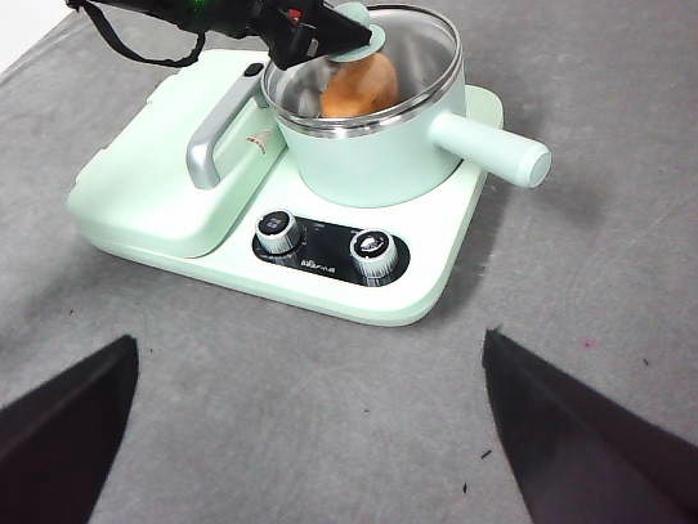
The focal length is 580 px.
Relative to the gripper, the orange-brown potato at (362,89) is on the right.
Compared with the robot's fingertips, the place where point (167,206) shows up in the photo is higher.
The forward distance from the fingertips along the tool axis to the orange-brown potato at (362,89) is 34.5 cm.
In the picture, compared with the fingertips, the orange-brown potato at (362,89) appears higher.
